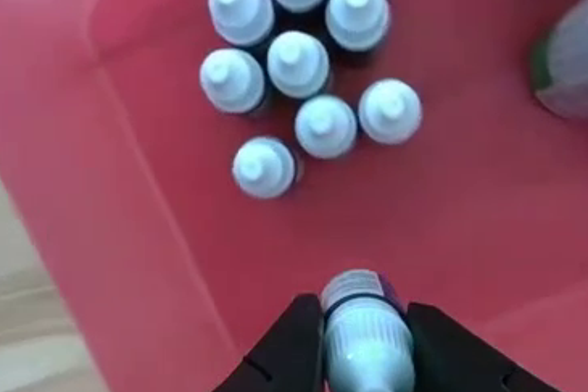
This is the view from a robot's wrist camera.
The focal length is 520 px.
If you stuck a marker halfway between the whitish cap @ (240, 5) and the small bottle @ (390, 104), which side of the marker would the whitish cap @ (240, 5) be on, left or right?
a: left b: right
a
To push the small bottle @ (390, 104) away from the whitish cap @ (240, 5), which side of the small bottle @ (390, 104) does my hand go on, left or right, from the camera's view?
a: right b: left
b
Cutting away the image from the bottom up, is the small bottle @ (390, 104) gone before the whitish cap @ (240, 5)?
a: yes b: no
a
